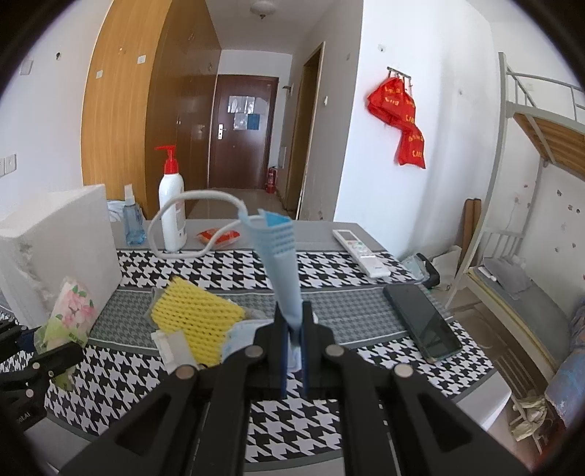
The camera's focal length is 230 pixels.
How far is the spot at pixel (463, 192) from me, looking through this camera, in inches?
61.6 inches.
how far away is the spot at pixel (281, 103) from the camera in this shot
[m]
3.194 metres.
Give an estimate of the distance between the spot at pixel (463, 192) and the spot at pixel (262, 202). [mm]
2579 millimetres.
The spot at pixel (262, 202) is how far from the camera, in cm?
318.2 centimetres.
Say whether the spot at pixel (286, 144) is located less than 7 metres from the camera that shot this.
Yep.
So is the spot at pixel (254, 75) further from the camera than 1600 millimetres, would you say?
Yep.
